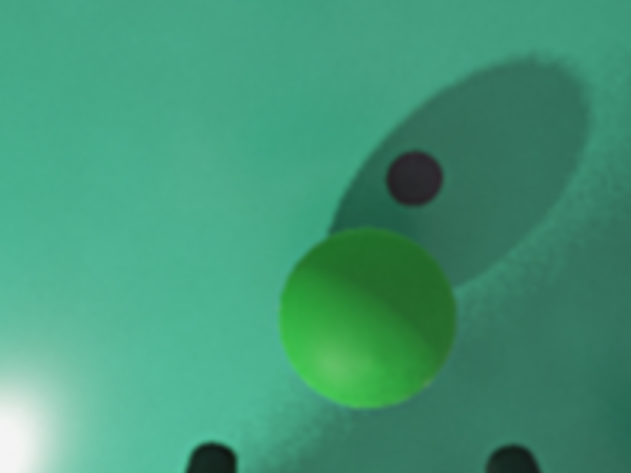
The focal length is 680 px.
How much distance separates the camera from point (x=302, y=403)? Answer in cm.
Looks like 30.6cm.

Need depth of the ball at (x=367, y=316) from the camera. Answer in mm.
Approximately 222mm.

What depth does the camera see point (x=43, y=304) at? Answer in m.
Estimated at 0.285m.

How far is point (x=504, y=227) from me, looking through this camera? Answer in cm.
28.0cm, roughly.

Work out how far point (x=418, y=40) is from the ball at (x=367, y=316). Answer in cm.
Close to 10.6cm.

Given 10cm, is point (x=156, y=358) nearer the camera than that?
no

